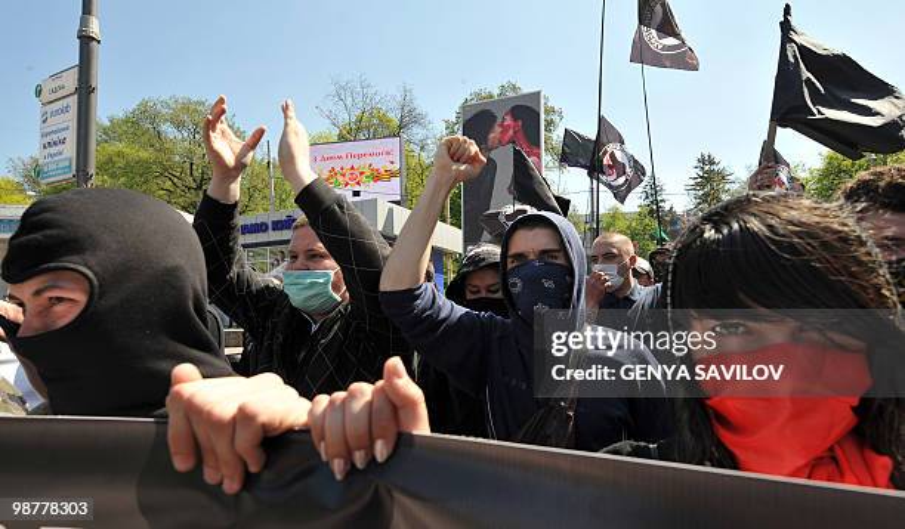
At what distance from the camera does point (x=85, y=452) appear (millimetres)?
1198 mm
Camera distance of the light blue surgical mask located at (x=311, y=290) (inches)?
85.6 in
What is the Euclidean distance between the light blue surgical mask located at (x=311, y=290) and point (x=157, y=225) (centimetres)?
85.3 cm
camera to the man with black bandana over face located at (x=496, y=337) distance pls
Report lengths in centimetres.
191.4 cm
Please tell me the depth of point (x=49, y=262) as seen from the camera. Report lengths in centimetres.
128.5 cm
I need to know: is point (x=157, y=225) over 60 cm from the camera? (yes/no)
yes
